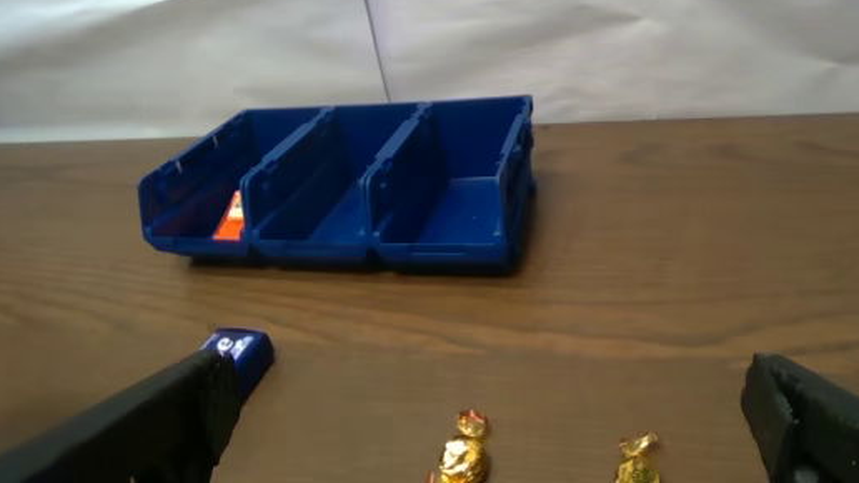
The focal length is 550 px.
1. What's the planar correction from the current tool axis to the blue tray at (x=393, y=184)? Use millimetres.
82 millimetres left / 116 millimetres down
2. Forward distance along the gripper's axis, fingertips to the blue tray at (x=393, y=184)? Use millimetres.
About 285 millimetres
